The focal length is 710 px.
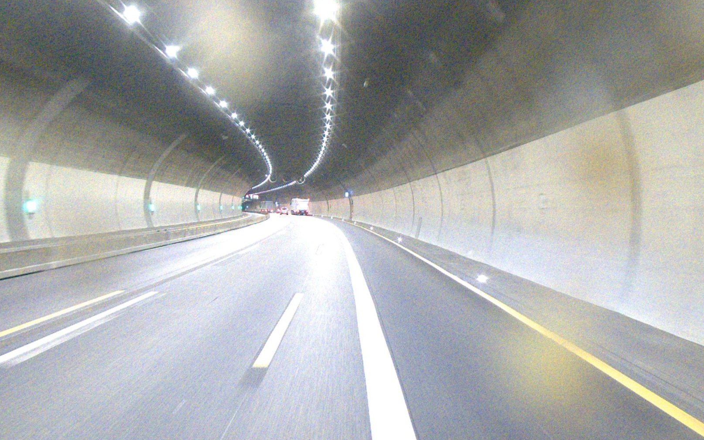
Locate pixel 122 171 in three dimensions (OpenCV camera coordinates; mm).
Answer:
(-12875, -2586, 39894)

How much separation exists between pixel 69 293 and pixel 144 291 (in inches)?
50.2

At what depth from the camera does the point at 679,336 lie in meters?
8.83

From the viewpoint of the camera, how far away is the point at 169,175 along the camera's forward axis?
51788mm

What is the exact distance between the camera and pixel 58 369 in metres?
6.77

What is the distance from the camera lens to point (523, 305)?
37.9 ft

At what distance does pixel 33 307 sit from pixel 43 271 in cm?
595

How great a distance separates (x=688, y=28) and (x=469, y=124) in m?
12.6

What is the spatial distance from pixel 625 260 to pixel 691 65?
361 centimetres

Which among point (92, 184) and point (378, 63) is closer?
point (378, 63)

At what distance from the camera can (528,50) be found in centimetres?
1291

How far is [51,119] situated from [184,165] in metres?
27.1

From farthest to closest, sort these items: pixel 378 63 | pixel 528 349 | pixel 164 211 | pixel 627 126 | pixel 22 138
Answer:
pixel 164 211 > pixel 22 138 > pixel 378 63 > pixel 627 126 > pixel 528 349

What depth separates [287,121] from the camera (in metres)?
55.4

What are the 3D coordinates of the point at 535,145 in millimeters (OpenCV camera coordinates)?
(4072, -1570, 15578)

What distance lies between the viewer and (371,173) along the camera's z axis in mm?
59875

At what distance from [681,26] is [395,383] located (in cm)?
525

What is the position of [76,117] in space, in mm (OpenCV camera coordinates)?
(-11388, -4046, 29544)

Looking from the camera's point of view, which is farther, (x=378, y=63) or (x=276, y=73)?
(x=276, y=73)

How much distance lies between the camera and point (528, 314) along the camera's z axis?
10698 millimetres

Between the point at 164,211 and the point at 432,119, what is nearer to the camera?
the point at 432,119

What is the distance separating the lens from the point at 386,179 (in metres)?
52.3

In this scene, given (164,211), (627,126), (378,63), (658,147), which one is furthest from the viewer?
(164,211)
